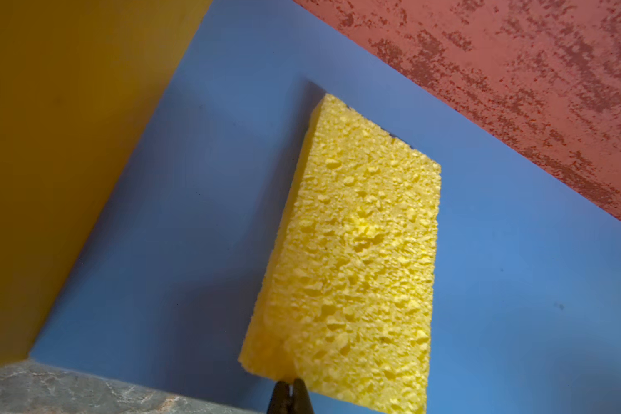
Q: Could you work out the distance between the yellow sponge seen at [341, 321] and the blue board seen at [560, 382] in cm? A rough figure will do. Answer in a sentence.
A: The direct distance between the yellow sponge seen at [341, 321] and the blue board seen at [560, 382] works out to 16 cm.
